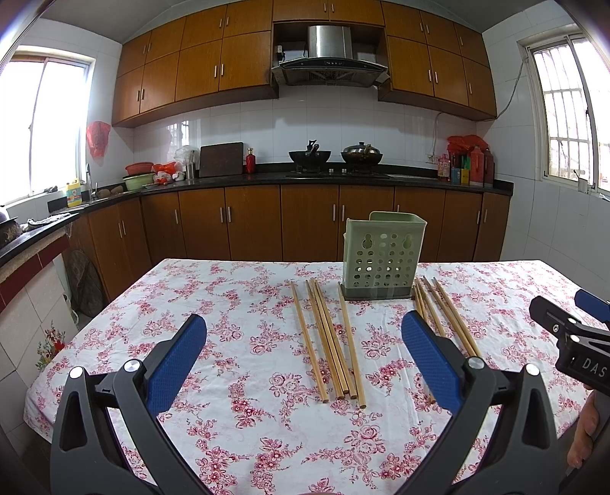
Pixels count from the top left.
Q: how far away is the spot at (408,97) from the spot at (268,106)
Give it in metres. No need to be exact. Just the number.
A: 1.2
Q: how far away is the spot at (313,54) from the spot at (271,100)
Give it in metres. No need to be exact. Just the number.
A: 0.6
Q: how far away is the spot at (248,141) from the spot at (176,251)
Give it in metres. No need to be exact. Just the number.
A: 1.1
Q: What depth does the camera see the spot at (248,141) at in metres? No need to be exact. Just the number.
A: 1.9
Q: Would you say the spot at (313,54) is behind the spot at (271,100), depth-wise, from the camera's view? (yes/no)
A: No
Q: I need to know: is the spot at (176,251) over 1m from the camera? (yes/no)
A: Yes
